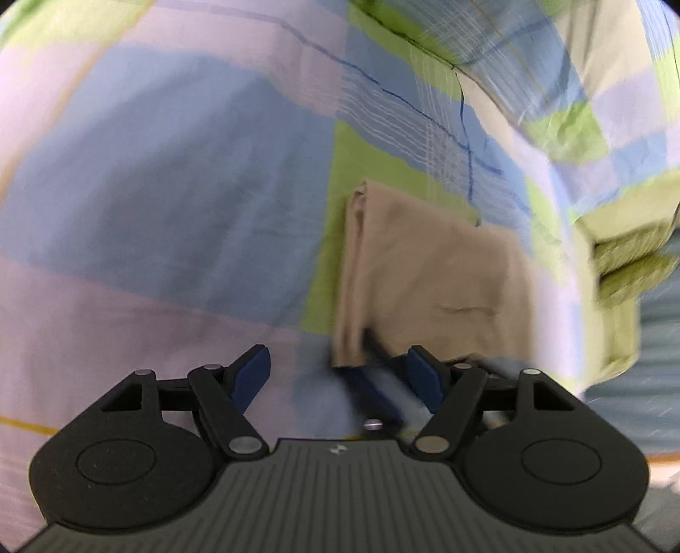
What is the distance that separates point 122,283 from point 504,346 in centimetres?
30.7

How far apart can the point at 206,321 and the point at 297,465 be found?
9.8cm

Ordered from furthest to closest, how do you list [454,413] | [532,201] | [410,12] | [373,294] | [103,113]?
1. [532,201]
2. [410,12]
3. [373,294]
4. [103,113]
5. [454,413]

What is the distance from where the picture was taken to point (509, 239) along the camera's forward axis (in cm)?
31.7

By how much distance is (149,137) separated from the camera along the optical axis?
4.91 inches

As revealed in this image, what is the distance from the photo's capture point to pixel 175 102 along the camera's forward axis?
13.4cm

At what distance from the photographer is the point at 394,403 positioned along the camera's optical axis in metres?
0.182

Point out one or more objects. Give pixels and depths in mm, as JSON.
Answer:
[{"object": "plaid bedsheet", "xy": [178, 178], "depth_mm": 133}]

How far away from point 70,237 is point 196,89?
0.104 metres

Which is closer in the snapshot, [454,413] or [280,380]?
[454,413]

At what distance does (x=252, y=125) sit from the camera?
0.525ft

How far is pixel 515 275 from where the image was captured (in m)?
0.312

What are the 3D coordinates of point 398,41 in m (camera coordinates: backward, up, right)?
(-0.268, 0.256, 0.060)

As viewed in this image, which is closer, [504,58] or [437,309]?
[437,309]

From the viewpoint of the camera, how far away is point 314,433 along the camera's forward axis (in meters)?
0.158

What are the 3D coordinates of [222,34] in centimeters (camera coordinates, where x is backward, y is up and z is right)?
(-15.2, 16.1, -7.9)

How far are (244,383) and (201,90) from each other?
153mm

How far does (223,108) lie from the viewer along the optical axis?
150 mm
